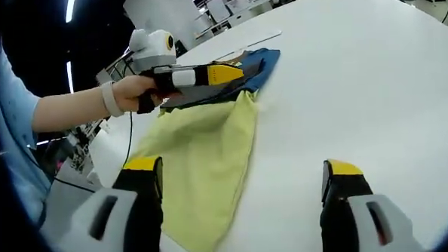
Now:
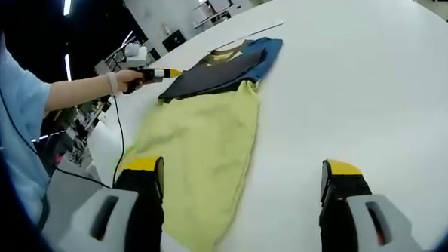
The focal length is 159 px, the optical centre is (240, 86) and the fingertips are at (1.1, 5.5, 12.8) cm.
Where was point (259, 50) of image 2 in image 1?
[258, 61]
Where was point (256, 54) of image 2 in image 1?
[255, 65]
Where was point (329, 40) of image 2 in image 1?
[325, 49]
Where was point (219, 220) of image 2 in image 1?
[218, 222]
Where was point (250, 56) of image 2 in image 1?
[248, 66]
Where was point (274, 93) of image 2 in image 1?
[273, 101]
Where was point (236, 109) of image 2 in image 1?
[235, 118]
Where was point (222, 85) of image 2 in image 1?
[222, 95]
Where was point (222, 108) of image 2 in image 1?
[222, 117]
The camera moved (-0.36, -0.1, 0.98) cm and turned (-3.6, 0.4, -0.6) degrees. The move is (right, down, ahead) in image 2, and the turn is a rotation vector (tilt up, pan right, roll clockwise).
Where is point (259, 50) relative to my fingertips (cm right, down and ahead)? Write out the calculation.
Same point in image 1: (258, 61)
Lens distortion: small
Without the rotation = (258, 61) rotated by (3.6, -0.4, 0.6) degrees = (257, 51)
Shift in x = 257 - 259 = -2 px, too small to triangulate
Estimated depth ≈ 32.4 cm
Right of the camera ≈ 4.1 cm
Down from the camera ≈ -7.4 cm
Offset = (right, down, depth) - fingertips = (4.1, -7.4, 32.4) - (1.1, 5.5, 12.8) = (3.0, -12.9, 19.6) cm
If I closed now, would that point be between the fingertips? no
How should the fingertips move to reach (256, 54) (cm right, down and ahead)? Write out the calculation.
Same point in image 1: (255, 65)
Lens distortion: small
Without the rotation = (255, 65) rotated by (3.6, -0.4, 0.6) degrees = (254, 55)
Shift in x = 254 - 256 = -2 px, too small to triangulate
Estimated depth ≈ 31.5 cm
Right of the camera ≈ 3.4 cm
Down from the camera ≈ -6.4 cm
Offset = (right, down, depth) - fingertips = (3.4, -6.4, 31.5) - (1.1, 5.5, 12.8) = (2.3, -11.9, 18.7) cm
If I closed now, would that point be between the fingertips? no
